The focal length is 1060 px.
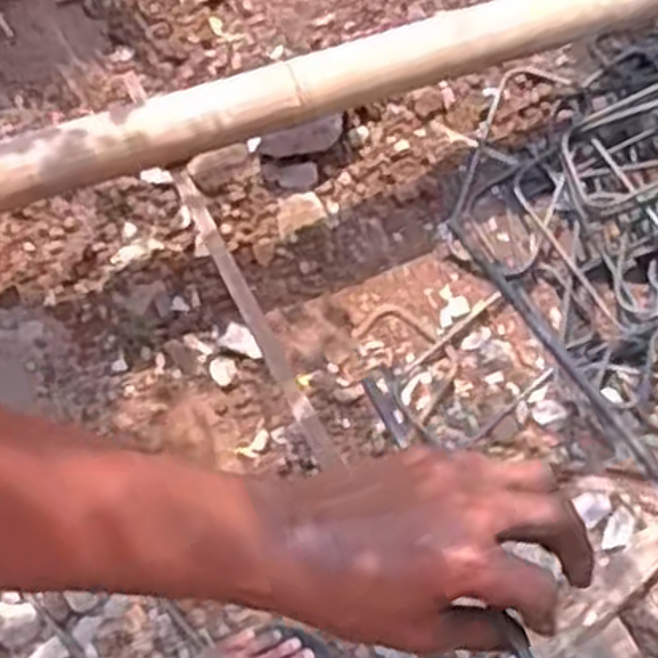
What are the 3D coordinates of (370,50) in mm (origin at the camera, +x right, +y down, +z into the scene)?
(44, -292, 1107)

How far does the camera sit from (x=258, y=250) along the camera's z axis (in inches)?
52.02

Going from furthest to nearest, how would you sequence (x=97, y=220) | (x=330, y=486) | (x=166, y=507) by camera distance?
(x=97, y=220) → (x=330, y=486) → (x=166, y=507)

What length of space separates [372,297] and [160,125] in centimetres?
36.6

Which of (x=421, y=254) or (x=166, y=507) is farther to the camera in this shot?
(x=421, y=254)

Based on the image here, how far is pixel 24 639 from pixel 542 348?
27.70 inches

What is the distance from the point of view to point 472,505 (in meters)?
0.46

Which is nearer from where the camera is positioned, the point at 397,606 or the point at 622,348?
the point at 397,606

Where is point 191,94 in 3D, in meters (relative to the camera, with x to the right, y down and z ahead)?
(-0.139, -0.240, 1.102)

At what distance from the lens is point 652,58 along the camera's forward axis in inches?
53.50

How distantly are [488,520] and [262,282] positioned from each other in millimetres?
881

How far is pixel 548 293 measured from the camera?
1.31 m

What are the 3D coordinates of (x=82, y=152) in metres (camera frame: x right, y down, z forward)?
(-0.241, -0.174, 1.072)

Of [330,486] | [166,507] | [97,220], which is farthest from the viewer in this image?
[97,220]

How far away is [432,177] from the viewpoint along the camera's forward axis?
1.33 meters

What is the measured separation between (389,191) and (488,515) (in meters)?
0.91

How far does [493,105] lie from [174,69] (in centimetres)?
39.7

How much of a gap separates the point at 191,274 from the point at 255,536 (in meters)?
0.88

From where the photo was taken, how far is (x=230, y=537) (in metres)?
0.44

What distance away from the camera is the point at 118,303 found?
1.30 metres

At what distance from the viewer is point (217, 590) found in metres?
0.45

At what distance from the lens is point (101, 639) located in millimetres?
1276
